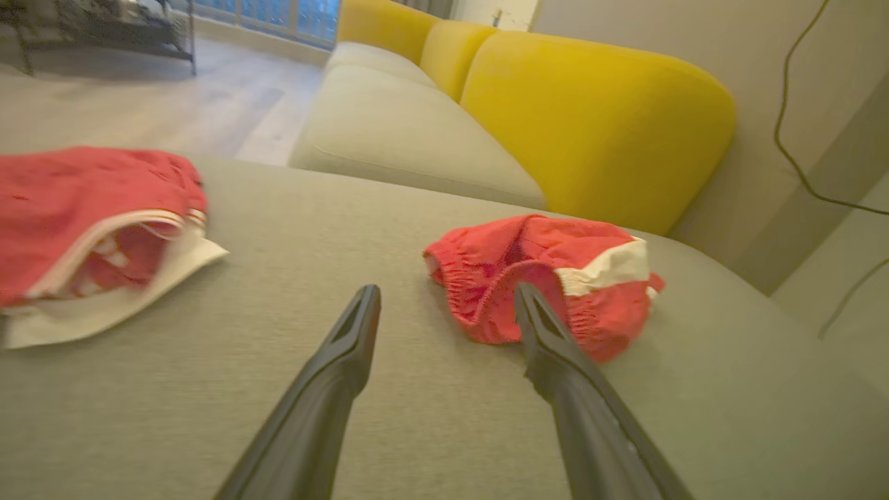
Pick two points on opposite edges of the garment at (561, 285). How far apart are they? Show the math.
Real size ~ 19.2 cm
Opposite edges: (426, 264), (652, 300)
Size in the image = sqrt((652 - 426)**2 + (300 - 264)**2) = 229 px
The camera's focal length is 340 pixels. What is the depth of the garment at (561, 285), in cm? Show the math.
Depth = focal length * real size / size in the image = 340 * 19.2 / 229 = 28.5 cm
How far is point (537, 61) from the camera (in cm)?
100.8
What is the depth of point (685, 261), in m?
0.565
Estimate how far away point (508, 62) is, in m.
1.177
